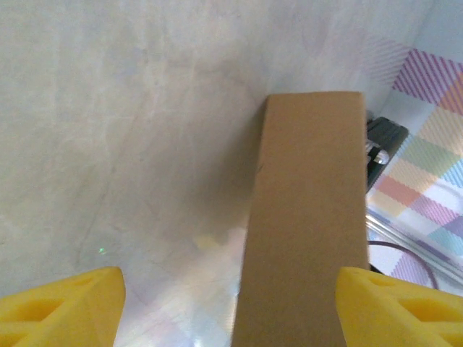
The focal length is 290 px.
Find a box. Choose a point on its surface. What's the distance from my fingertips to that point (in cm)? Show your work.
Where the fingertips would meet: at (229, 281), depth ≈ 9.3 cm
Box: at (310, 217), depth ≈ 13.1 cm
Forward = object depth - fingertip depth = 13.1 - 9.3 = 3.8 cm
Right of the fingertips ≈ 3.8 cm
Down from the fingertips ≈ -1.5 cm
Straight-line distance = √(forward² + right² + down²) = √(3.8² + 3.8² + (-1.5)²) = 5.6 cm
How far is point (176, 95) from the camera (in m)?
0.107
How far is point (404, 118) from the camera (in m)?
0.545
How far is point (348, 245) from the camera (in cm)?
12.3
